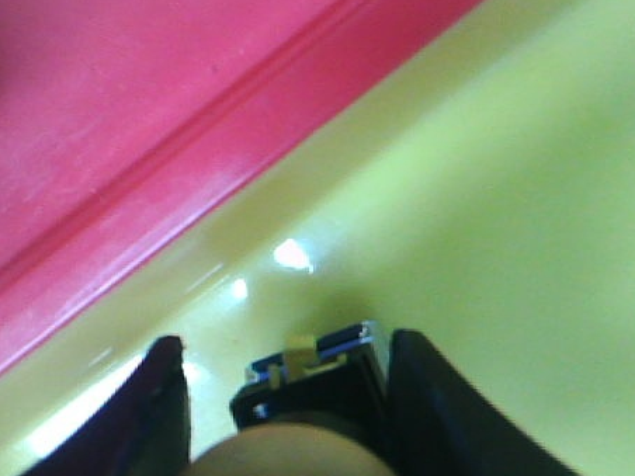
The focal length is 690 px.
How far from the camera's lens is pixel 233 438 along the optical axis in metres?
0.097

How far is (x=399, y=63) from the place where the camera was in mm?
135

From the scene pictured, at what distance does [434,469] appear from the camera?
8.9cm

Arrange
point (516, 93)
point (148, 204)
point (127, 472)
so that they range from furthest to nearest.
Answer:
point (516, 93), point (148, 204), point (127, 472)

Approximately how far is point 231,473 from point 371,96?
0.084 metres

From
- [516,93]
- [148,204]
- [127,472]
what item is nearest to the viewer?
[127,472]

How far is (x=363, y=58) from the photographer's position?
135mm

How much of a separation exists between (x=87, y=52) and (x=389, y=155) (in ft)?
0.258

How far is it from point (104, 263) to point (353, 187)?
0.061m

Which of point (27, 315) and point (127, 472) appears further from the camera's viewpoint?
point (27, 315)

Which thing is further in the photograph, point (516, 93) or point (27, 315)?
point (516, 93)

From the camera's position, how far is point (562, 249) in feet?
0.543

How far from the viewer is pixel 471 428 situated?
0.085 meters

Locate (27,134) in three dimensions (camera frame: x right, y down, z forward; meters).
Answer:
(-0.073, -0.026, 0.170)

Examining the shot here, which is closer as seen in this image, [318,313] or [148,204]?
[148,204]

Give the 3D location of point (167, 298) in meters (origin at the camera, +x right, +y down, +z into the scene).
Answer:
(-0.036, 0.014, 0.165)

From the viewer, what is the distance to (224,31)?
0.541 ft

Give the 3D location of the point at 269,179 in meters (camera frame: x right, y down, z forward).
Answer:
(-0.010, -0.012, 0.143)

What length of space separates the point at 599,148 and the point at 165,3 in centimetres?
10.9

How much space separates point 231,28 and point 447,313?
8.6 centimetres

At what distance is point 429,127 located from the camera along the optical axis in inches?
6.50

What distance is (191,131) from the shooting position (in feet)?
0.538
